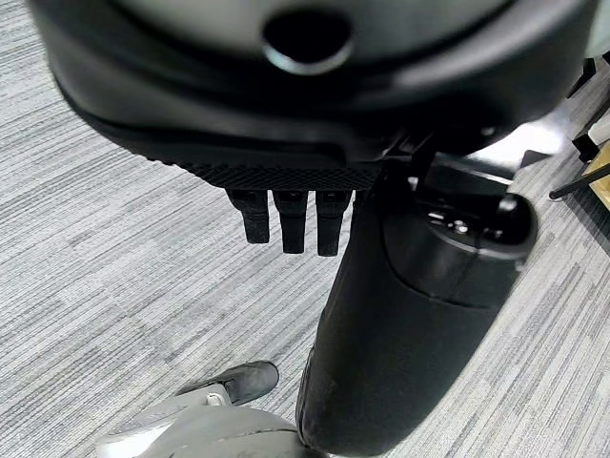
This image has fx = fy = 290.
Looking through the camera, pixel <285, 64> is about 45 millimetres away.
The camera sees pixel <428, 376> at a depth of 68 millimetres.
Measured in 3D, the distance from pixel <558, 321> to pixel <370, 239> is 1014 millimetres.
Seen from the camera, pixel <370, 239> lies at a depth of 62 millimetres.
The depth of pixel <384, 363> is 69 millimetres.
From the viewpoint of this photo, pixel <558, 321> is 805 millimetres away.
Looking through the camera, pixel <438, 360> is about 65 millimetres away.
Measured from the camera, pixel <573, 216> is 926 millimetres away.
